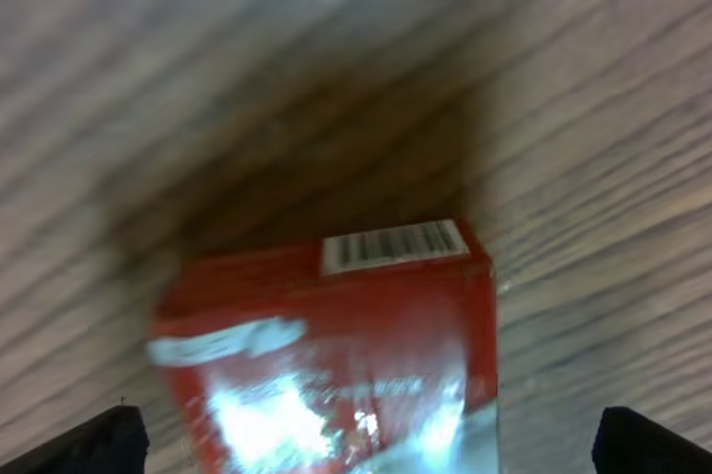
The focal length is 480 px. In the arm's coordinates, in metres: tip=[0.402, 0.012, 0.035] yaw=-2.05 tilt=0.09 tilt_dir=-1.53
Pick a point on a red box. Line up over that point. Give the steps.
Red box: at (324, 347)
Spot straight below the gripper: (362, 432)
Error right in the image ≈ -0.007 m
Error up in the image ≈ 0.019 m
Image right, in the arm's axes = (cos(yaw), sin(yaw)) = (cos(-2.05), sin(-2.05)) = (-0.461, -0.887)
Image up, in the arm's axes = (-sin(yaw), cos(yaw)) = (0.887, -0.461)
Move = error right × image right + error up × image up = -0.007 × (-0.461, -0.887) + 0.019 × (0.887, -0.461) = (0.020, -0.003) m
Target = tip + move = (0.402, 0.012) + (0.020, -0.003) = (0.422, 0.009) m
Distance to move = √(0.020² + (-0.003)²) = 0.02022 m
Lined up to begin with (within 0.02 m)? 0.02022 ≥ 0.02, so no
